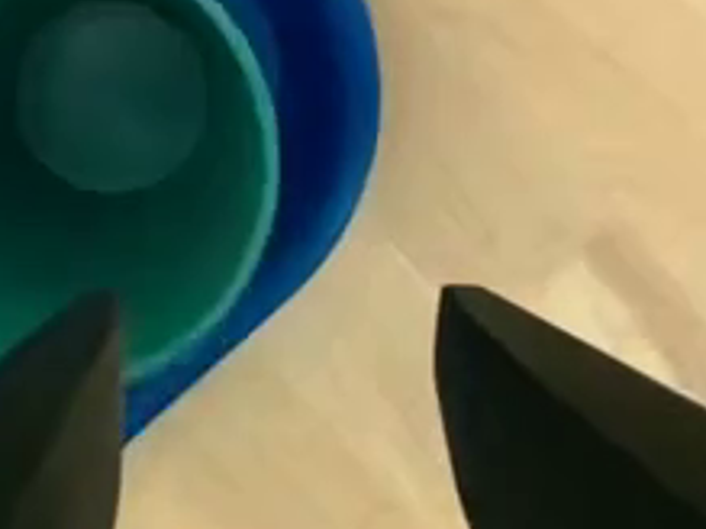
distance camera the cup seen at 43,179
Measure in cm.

around 25 cm

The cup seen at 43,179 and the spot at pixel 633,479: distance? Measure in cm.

around 21 cm

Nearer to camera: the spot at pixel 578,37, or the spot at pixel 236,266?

the spot at pixel 236,266

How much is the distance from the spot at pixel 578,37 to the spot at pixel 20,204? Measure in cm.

around 14 cm

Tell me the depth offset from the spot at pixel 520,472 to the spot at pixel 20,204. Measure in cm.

around 15 cm

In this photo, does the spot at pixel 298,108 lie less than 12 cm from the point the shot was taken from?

nope

